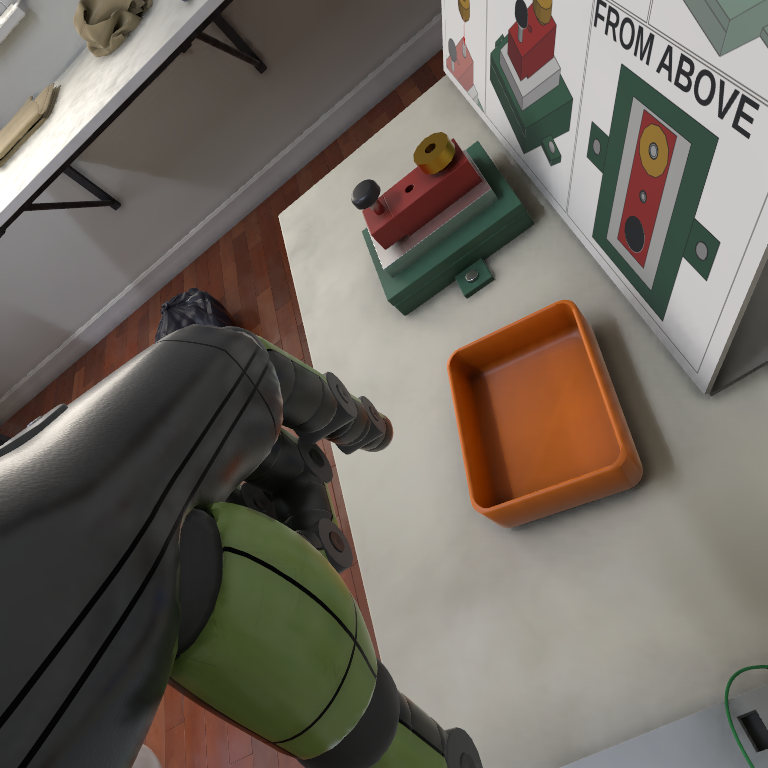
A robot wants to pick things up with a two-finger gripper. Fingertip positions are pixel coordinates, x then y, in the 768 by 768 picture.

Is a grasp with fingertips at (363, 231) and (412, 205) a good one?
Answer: Yes

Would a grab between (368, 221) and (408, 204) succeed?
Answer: Yes

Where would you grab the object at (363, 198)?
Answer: [[366, 238], [409, 196]]

